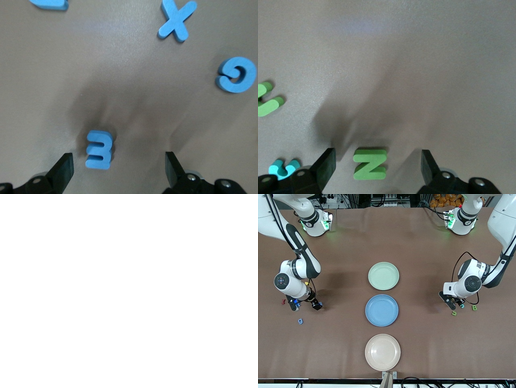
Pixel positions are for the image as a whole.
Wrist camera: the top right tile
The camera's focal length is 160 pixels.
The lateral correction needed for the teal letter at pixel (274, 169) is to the left.
